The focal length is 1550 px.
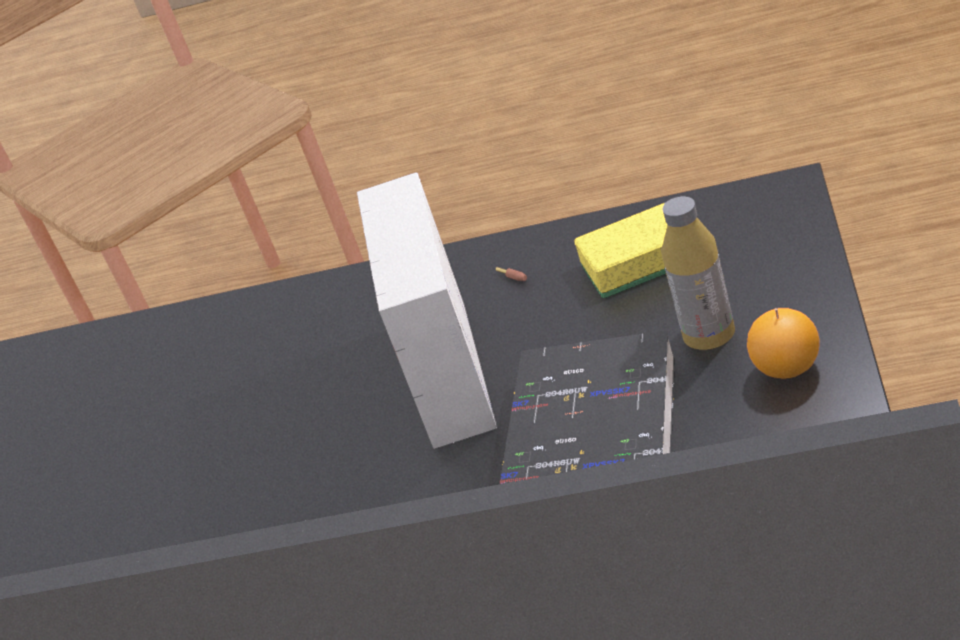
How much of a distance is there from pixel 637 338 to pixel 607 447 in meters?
0.150

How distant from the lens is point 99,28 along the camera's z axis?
433.7 centimetres

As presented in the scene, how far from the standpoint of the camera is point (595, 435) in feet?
4.518

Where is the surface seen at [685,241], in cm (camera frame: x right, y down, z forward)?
(18.8, -7.2, 141.8)

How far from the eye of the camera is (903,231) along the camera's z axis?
259.4 centimetres

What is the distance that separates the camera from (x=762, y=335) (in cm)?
139.0

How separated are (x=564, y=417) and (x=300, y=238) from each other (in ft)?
5.861

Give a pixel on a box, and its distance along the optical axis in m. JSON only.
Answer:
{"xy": [424, 311], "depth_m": 1.388}

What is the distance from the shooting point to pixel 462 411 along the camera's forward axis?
4.781ft

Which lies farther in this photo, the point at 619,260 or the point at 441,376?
the point at 619,260

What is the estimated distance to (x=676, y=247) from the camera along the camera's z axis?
1.422m

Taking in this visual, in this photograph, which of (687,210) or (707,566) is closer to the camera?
(707,566)

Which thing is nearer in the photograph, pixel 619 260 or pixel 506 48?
pixel 619 260

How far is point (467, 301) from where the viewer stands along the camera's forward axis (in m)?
1.657

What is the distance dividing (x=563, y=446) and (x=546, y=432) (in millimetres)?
28

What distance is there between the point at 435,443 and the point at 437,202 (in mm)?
1650

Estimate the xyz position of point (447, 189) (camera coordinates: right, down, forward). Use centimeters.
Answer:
(-6.5, -26.3, 311.4)

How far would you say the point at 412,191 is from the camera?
152.9 cm

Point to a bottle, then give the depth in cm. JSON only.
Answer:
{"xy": [695, 277], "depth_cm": 143.2}
